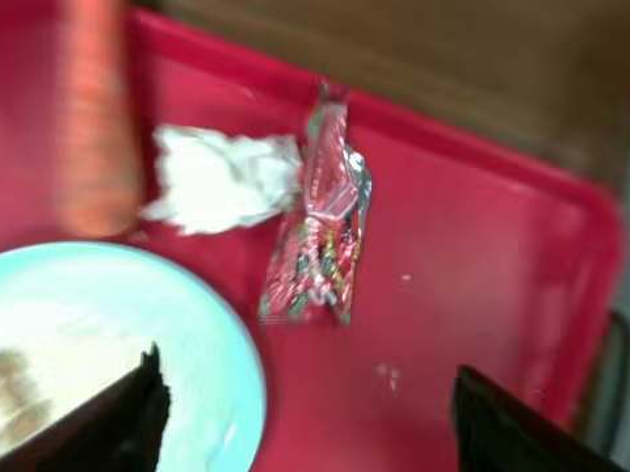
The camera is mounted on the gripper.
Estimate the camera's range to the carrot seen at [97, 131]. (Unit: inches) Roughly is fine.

7 in or so.

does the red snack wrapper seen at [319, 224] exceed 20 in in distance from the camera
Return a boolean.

false

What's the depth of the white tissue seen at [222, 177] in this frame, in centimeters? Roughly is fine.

I'd estimate 20 cm.

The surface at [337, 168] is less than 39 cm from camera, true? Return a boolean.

true

